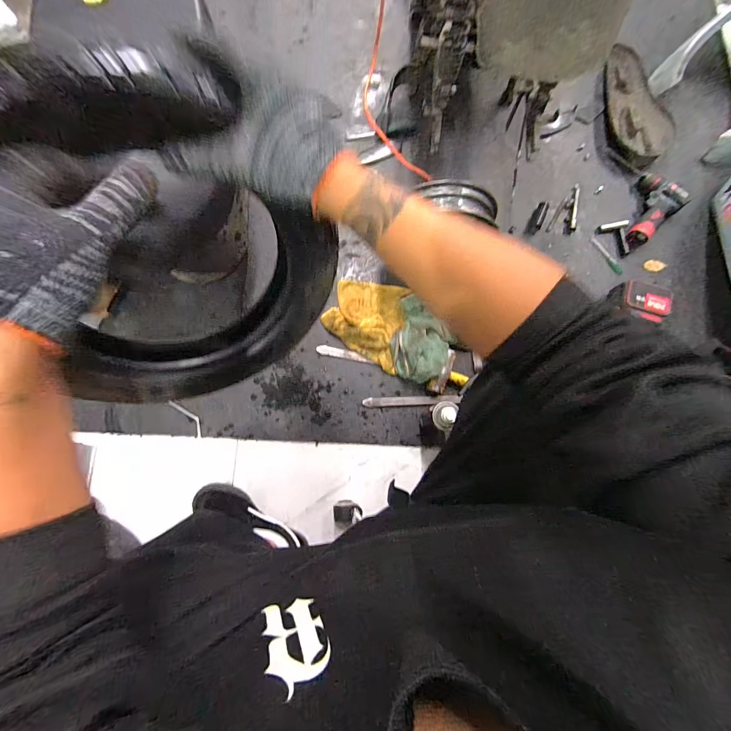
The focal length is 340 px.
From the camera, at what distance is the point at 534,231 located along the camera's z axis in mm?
925

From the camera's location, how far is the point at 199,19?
0.609 m

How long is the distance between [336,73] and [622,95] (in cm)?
81.4

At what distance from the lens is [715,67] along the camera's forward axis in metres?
0.987

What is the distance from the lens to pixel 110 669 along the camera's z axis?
0.219m

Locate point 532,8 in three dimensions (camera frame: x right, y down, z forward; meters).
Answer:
(0.218, -0.466, 0.449)

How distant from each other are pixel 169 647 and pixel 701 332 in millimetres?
1207

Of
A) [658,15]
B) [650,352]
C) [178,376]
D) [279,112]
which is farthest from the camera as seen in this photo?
[658,15]

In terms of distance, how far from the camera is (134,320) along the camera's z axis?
2.942 feet

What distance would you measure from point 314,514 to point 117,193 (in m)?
0.749

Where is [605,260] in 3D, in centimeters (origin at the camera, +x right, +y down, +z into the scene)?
(63.3, -27.7, 90.5)

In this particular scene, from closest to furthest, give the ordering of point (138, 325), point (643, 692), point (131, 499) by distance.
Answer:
point (643, 692) < point (131, 499) < point (138, 325)

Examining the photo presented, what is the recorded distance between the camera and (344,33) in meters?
1.063

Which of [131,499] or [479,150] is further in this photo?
[479,150]

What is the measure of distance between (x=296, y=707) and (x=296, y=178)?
0.372 meters

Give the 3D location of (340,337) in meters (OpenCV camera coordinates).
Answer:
(-0.062, -0.069, 0.861)

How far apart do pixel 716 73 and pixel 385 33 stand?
0.967 meters

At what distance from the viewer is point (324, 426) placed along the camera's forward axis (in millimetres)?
844

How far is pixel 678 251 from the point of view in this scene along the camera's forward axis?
90.8cm

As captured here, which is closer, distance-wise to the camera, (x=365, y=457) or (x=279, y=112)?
(x=279, y=112)

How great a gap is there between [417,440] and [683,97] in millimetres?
1282

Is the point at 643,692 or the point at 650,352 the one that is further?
the point at 650,352

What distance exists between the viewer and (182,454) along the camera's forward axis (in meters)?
0.819
